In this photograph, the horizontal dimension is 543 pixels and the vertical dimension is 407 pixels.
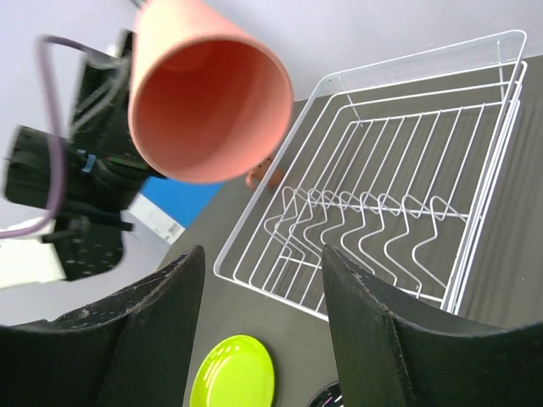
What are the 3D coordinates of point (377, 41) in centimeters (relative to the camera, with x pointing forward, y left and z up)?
(61.0, -19.7, 30.5)

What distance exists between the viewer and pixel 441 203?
0.446 meters

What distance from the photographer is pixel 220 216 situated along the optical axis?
0.759m

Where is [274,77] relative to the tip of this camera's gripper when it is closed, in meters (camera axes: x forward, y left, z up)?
(0.045, -0.005, 0.095)

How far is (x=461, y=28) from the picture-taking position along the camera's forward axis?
0.523 meters

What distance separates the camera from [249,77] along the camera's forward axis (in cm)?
21.5

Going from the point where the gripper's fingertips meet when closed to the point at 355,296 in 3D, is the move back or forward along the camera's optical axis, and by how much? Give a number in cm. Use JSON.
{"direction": "back", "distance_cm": 5.6}

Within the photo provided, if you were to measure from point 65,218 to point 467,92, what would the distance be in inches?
23.37

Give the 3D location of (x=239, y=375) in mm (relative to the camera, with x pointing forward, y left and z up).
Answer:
(482, 46, -247)

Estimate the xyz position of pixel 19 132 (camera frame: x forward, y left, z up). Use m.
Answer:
(0.297, 0.227, 0.066)

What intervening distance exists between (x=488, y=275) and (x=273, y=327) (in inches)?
11.47

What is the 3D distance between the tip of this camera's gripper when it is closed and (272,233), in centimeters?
46.5

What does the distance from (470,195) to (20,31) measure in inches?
33.74

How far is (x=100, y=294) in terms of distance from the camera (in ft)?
2.625

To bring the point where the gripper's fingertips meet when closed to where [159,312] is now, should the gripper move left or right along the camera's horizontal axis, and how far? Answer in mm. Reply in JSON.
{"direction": "left", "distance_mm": 25}

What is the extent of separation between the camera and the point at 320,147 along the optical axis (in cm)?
63.3

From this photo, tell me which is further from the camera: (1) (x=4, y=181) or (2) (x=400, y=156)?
(2) (x=400, y=156)

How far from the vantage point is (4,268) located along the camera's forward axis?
1.077 feet

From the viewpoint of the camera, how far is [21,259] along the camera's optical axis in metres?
0.328

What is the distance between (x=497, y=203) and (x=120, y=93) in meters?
0.427

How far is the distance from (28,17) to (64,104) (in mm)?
171

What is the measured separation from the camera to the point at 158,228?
79.8 cm

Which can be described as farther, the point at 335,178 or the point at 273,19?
the point at 273,19

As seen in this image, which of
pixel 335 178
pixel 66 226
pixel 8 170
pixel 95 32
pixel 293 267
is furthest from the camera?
pixel 95 32

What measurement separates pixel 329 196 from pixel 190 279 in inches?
18.92

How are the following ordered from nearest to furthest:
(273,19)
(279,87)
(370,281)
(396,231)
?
(370,281) → (279,87) → (396,231) → (273,19)

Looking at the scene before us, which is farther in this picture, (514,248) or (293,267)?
(293,267)
